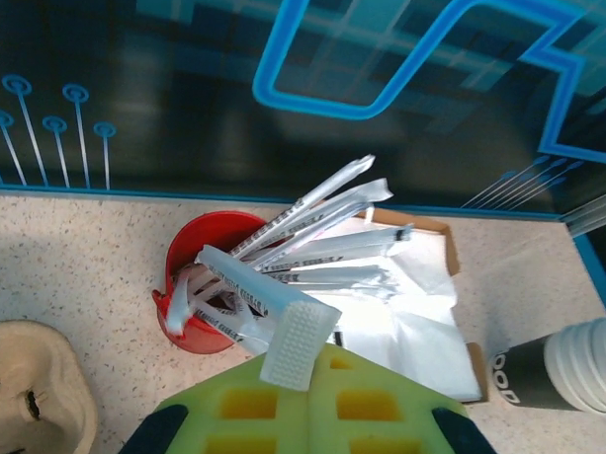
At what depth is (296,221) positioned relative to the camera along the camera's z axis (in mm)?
297

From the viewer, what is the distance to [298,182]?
1.520ft

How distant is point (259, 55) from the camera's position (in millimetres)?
289

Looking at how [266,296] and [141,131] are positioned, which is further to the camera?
[141,131]

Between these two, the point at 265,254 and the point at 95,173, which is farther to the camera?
the point at 95,173

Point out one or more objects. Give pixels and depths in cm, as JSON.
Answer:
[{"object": "white sachet", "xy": [284, 328], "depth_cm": 7.0}, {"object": "red cup", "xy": [200, 283], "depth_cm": 28.0}]

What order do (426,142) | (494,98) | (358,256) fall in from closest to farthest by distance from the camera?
1. (358,256)
2. (494,98)
3. (426,142)

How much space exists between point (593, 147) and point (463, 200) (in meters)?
0.176

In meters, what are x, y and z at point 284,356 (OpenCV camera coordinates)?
(-0.003, 0.023, 0.069)

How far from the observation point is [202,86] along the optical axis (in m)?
0.306

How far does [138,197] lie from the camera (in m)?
0.401

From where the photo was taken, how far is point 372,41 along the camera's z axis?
0.964 feet

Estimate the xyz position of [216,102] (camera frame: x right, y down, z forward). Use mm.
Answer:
(-73, -106, 324)

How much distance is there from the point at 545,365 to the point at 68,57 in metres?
0.508

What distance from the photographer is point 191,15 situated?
0.822 ft

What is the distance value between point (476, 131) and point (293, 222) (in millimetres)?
260

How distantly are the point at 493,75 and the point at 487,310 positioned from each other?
31.7 cm

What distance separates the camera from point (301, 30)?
274 mm
